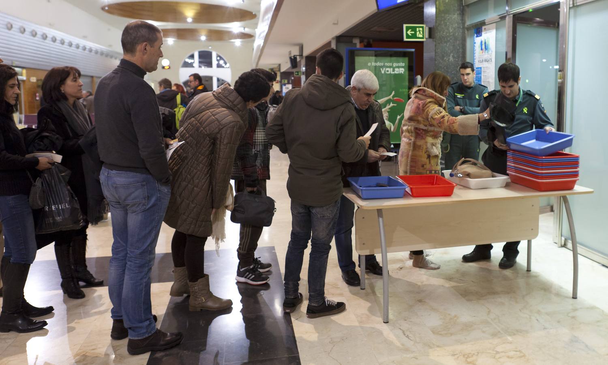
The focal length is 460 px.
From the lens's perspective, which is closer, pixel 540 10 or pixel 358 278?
pixel 358 278

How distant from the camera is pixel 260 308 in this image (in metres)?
3.15

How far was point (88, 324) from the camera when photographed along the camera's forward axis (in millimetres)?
2939

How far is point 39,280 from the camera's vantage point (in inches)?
145

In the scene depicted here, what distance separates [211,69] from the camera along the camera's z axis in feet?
91.1

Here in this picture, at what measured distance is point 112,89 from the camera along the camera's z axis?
2264mm

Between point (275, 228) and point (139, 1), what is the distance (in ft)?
34.0

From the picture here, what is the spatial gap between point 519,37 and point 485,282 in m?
2.94

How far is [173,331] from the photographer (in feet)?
9.28

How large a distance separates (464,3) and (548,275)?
3593mm

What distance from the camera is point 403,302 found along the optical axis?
3195 millimetres

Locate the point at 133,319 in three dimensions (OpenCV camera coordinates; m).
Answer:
(-0.93, 0.75, 2.53)

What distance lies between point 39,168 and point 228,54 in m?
25.5

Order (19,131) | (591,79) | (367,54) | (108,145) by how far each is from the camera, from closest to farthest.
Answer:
(108,145) → (19,131) → (591,79) → (367,54)

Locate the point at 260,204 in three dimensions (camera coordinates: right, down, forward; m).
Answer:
(-0.29, 0.15, 3.07)

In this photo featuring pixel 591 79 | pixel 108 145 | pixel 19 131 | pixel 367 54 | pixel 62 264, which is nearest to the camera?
pixel 108 145

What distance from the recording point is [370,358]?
8.22 ft

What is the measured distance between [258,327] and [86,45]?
50.2ft

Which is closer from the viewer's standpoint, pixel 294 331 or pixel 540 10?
pixel 294 331

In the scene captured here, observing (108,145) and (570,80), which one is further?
(570,80)

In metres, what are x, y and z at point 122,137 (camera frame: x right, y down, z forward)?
(-0.90, -0.22, 2.30)

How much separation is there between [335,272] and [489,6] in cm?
368

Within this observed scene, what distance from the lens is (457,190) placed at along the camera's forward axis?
305 centimetres
